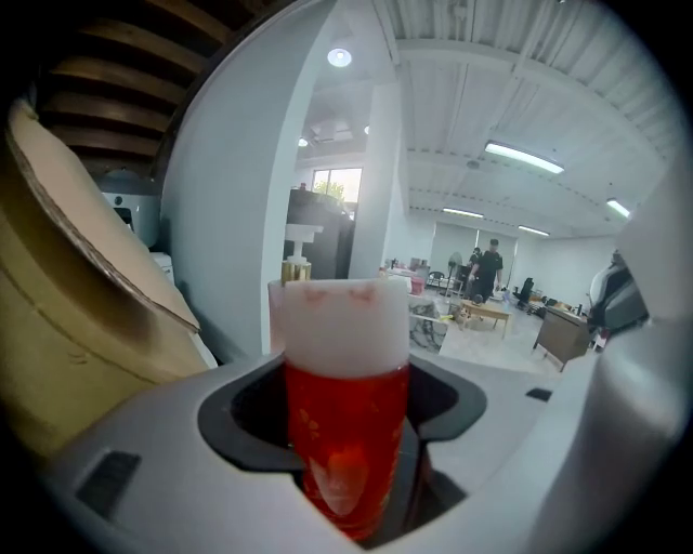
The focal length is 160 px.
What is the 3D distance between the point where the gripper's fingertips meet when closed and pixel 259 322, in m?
0.54

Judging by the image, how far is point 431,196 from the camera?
448.3cm

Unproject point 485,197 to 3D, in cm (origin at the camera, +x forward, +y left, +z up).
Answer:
(345.4, -387.6, 212.6)

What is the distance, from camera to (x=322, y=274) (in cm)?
102.3

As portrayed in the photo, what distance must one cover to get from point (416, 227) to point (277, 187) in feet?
18.33

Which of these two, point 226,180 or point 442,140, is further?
point 442,140

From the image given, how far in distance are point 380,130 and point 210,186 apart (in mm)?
1321

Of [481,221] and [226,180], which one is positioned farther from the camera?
[481,221]

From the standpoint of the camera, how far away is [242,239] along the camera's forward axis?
1.681 feet

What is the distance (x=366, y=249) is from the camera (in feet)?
4.11

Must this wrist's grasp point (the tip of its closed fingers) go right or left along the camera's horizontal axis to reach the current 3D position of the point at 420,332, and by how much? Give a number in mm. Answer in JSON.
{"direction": "right", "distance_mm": 376}

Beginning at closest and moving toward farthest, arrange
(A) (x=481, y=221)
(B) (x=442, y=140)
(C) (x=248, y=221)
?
1. (C) (x=248, y=221)
2. (B) (x=442, y=140)
3. (A) (x=481, y=221)

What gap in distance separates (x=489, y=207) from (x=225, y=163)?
6140mm

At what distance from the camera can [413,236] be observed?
5.30 m

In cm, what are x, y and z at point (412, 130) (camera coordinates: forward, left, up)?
(193.7, -102.7, 222.8)

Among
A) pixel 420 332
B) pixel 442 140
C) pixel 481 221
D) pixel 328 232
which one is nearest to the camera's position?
pixel 420 332

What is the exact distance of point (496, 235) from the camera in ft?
14.09

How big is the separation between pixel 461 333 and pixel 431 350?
238.0 centimetres

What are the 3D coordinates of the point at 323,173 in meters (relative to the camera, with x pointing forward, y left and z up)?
(3.591, 0.543, 2.448)

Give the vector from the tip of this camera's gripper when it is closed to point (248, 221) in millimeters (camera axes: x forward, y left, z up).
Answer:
(381, 335, 232)

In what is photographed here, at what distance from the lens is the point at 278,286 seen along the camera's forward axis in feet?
0.63

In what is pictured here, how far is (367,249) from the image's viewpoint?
1.25 metres

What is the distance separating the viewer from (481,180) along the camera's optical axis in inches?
106.42

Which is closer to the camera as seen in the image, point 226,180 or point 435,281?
point 226,180

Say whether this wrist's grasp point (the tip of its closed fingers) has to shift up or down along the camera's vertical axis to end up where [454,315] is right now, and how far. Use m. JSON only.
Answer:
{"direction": "down", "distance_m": 0.809}

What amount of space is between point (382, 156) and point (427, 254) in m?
4.74

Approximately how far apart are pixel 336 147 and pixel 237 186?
3367 millimetres
